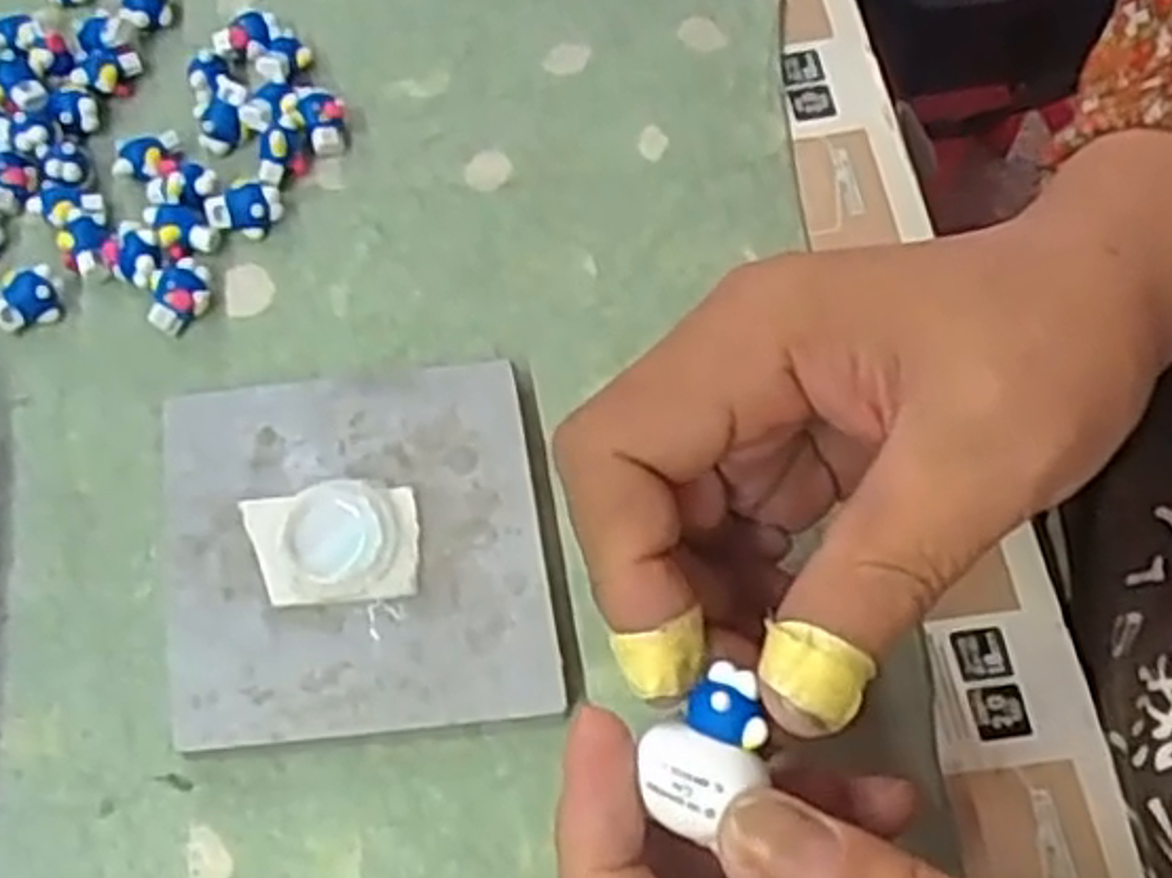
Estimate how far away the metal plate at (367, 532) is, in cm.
32.2
